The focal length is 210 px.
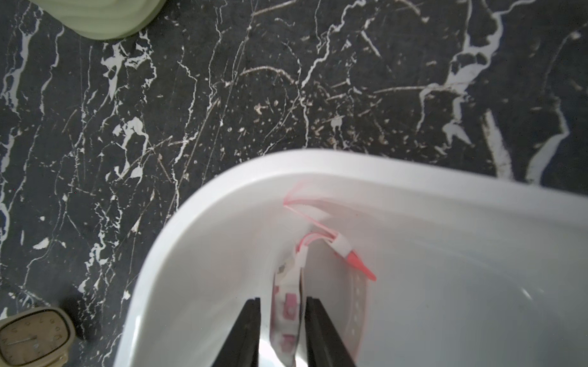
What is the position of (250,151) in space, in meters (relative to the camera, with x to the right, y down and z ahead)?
(-0.027, -0.018, 0.131)

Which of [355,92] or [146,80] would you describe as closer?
[355,92]

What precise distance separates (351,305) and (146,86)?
18.4 cm

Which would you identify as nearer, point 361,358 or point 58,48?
point 361,358

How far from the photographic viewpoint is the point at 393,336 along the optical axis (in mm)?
102

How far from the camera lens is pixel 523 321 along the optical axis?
93mm

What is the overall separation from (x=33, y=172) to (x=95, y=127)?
2.50 inches

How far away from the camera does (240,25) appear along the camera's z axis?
141 mm

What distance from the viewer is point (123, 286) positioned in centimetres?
13.4

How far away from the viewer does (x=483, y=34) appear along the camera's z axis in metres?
0.117

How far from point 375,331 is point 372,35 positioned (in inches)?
5.79

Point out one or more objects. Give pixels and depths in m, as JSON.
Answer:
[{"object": "white-and-pink watch", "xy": [287, 308], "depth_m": 0.080}]

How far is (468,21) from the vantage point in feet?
0.390

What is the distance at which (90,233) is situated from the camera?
0.467 ft

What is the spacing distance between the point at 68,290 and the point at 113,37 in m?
0.168

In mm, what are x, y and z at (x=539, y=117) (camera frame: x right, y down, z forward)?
(117, -30, 109)

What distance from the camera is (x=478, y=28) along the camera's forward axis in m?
0.118
